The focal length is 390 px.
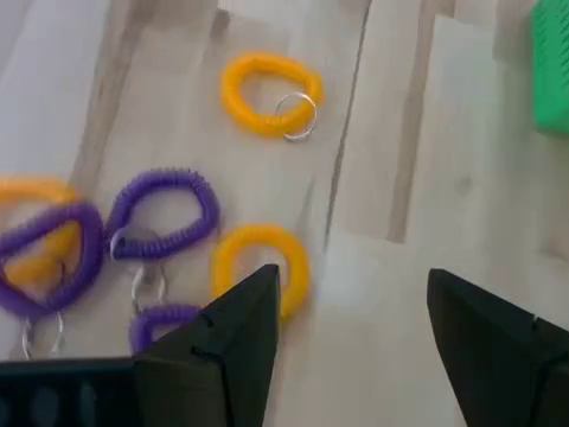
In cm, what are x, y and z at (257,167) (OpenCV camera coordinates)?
(-1.4, -2.4, 20.9)

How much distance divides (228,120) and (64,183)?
0.09m

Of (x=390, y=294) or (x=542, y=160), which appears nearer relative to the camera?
(x=390, y=294)

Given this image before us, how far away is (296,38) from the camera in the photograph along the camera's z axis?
22.8cm

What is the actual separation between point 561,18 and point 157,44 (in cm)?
23.5

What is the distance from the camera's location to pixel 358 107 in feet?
0.73

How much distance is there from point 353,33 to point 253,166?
10.7 cm

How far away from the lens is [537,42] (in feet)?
0.77

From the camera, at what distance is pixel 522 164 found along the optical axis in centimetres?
22.9

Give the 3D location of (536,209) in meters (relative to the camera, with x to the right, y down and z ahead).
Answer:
(0.157, -0.003, 0.224)

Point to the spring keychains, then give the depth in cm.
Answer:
[164, 220], 19.8 cm

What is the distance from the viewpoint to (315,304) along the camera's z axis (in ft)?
0.65

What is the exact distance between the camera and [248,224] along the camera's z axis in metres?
0.20

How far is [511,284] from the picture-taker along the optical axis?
212 mm

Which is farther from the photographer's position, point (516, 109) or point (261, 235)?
point (516, 109)

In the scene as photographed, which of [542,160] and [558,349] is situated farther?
[542,160]

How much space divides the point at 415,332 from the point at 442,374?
0.087ft

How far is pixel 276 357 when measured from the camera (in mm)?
190
